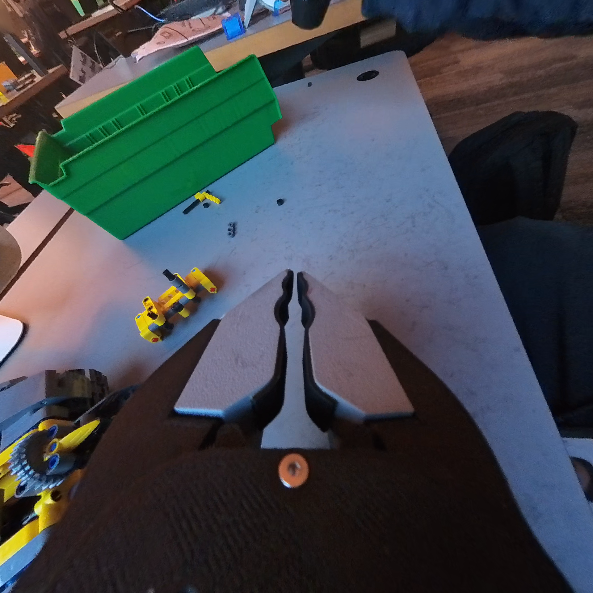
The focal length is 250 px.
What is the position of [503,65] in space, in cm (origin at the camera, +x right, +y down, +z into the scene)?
(125.5, -139.7, 150.8)

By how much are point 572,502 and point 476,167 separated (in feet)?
2.46

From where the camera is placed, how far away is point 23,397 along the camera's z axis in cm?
15.4

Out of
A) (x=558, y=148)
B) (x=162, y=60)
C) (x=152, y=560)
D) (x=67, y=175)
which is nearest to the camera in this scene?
(x=152, y=560)

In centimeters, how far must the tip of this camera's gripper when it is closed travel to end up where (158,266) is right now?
21.5

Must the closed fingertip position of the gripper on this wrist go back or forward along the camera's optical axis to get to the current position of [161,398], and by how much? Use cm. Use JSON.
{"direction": "back", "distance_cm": 8.5}

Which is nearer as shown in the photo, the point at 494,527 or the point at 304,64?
the point at 494,527

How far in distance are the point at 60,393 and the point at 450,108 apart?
2.00 m

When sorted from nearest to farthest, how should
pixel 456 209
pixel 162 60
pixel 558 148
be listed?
pixel 456 209, pixel 162 60, pixel 558 148

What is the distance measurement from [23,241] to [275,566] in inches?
24.84

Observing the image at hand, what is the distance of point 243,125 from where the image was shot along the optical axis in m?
0.33

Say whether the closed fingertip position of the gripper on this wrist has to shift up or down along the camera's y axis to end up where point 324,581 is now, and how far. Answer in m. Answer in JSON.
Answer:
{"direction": "down", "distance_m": 0.058}

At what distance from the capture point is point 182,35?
0.50 meters

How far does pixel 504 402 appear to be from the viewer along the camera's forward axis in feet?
0.46

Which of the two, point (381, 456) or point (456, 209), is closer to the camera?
point (381, 456)

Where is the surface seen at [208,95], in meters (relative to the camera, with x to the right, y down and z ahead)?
(-0.102, -0.233, 0.288)

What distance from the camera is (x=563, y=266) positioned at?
0.776 ft

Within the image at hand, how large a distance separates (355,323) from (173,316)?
0.21 meters

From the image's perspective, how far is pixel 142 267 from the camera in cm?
30.0

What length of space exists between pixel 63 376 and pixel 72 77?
346.5 cm

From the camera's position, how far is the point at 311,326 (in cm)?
9.5

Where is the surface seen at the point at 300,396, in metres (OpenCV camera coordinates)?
(0.002, 0.069, 0.173)

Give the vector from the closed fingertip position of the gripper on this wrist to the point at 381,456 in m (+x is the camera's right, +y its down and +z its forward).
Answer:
(0.018, 0.048, -0.100)

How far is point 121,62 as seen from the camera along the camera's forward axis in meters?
0.66

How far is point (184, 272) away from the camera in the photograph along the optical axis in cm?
27.5

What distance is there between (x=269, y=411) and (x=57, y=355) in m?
0.30

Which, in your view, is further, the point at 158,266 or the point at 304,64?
the point at 304,64
